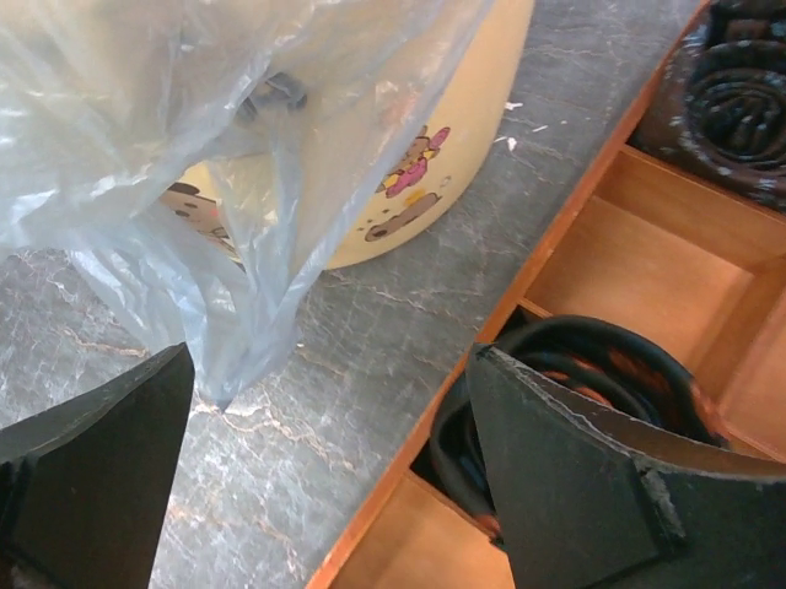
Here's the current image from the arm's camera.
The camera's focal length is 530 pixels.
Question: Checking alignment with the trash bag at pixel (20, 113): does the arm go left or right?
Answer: left

